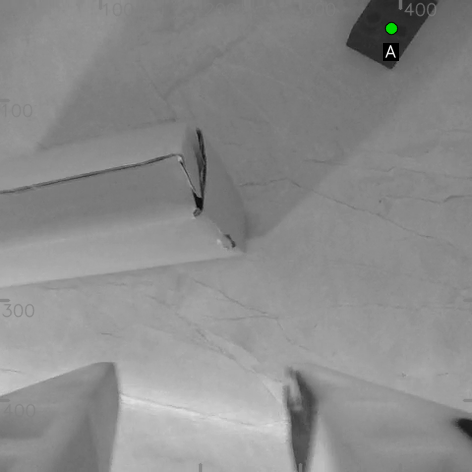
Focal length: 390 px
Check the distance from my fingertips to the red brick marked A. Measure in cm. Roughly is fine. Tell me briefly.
Close to 22 cm.
